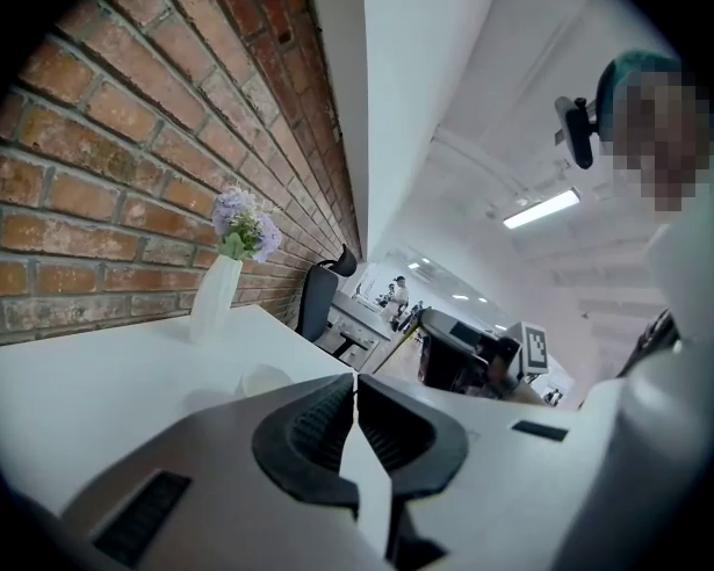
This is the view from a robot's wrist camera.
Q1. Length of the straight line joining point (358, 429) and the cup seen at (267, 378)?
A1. 27.1 centimetres

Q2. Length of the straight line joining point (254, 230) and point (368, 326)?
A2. 141.3 centimetres

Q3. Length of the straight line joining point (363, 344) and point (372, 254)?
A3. 220.6 centimetres

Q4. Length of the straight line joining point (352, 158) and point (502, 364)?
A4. 73.6 centimetres

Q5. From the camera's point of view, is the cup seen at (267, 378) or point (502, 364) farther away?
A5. the cup seen at (267, 378)

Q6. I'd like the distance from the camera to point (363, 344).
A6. 132.7 centimetres

